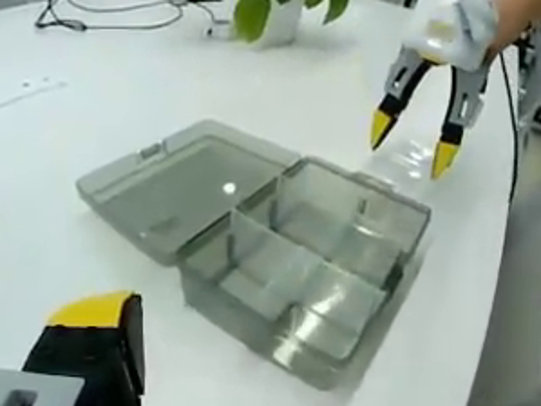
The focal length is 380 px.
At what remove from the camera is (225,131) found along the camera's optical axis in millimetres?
371

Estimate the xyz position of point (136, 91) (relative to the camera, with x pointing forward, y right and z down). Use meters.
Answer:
(0.477, -0.184, -0.140)

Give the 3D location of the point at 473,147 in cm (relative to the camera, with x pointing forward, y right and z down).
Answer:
(48.1, 28.5, -7.1)

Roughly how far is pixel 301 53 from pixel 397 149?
1.178 ft

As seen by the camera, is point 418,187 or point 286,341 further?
point 418,187

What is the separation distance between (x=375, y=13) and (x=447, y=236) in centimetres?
123.7

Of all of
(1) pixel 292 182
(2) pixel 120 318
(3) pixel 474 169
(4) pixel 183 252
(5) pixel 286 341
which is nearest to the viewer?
(2) pixel 120 318

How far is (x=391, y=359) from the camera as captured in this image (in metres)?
0.226

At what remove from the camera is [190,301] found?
245mm

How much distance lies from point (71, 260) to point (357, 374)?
0.210m

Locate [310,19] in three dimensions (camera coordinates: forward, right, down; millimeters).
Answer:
(981, 102, -514)

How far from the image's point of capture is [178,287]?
0.844ft

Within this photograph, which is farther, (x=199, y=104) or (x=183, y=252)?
(x=199, y=104)

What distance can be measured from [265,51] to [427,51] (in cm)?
46.4

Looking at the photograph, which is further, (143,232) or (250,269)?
(250,269)

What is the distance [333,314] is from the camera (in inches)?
9.95

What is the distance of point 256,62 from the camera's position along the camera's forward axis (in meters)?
0.628

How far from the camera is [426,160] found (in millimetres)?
435

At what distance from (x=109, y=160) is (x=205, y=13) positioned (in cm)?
66.9

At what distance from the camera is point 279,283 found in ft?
0.885

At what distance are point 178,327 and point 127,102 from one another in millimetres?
320

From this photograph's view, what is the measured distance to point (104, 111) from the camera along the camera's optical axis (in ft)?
1.392

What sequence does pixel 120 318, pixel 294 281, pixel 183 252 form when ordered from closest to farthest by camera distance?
pixel 120 318, pixel 183 252, pixel 294 281
